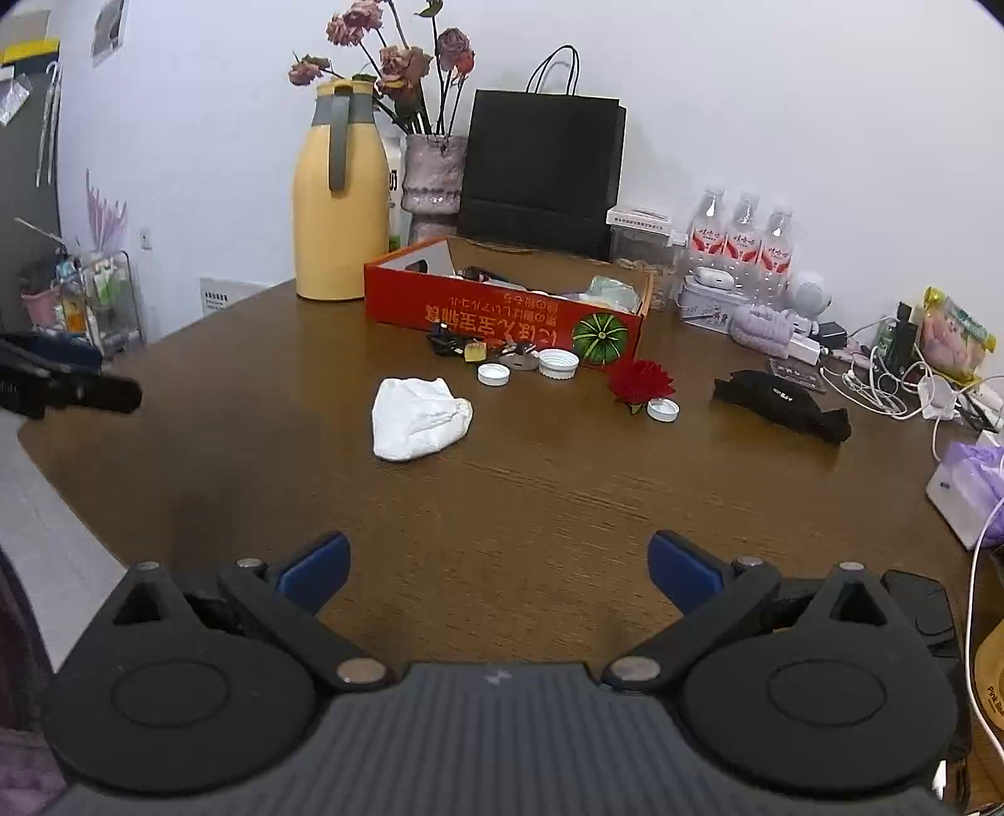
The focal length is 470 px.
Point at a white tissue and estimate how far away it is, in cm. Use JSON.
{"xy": [416, 415], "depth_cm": 36.3}
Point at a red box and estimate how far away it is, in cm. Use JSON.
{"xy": [402, 295], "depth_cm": 52.1}
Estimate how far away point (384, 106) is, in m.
0.663
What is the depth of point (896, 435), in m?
0.444
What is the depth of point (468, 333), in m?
0.519
